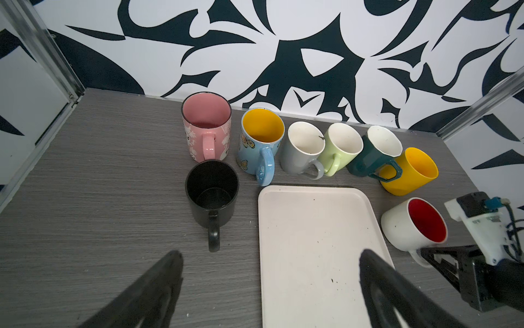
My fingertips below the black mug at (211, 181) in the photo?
Yes.

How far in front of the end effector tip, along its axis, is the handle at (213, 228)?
Looks like 12.9 cm.

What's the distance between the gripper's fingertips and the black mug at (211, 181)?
The black mug at (211, 181) is 27.7 cm away.

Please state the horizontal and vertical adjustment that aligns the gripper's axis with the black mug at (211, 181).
Go 10.6 cm left and 10.8 cm down.

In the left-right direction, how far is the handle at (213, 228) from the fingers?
7.6 cm left, approximately.

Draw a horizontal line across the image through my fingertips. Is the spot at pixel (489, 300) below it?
Yes.

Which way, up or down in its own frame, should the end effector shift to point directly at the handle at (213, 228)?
You'd move down.

